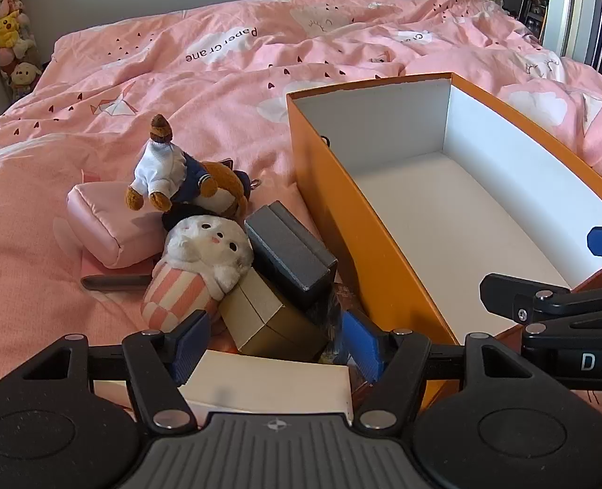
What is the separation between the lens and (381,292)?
213 millimetres

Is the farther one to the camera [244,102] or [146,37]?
[146,37]

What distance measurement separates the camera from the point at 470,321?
280 millimetres

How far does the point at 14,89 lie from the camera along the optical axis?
1.364 m

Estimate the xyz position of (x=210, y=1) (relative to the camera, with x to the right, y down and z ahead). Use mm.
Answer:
(-493, -1389, 1602)

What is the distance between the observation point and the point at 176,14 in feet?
3.167

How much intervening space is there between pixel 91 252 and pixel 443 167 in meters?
0.415

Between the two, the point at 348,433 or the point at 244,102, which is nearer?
the point at 348,433

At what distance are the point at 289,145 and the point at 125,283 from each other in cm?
25.9

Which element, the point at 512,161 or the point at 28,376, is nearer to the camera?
the point at 28,376

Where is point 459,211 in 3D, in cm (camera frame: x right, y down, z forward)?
(18.1, -3.6, 36.9)

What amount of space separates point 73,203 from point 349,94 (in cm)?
29.9

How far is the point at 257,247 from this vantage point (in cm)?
27.4

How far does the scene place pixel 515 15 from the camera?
3.349m

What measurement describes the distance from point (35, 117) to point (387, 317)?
2.132ft

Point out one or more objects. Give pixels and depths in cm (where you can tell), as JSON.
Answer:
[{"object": "tan box", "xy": [270, 319], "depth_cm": 22.6}, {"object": "pink pouch", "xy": [106, 220], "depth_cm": 25.8}, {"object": "white box", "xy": [270, 382]}, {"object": "pink striped cup", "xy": [195, 267], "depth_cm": 25.9}, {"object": "orange box", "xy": [350, 220], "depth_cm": 24.4}, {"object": "dark grey box", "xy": [289, 253], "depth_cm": 25.8}]

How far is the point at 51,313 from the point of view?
0.662 ft

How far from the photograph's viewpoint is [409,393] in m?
0.071
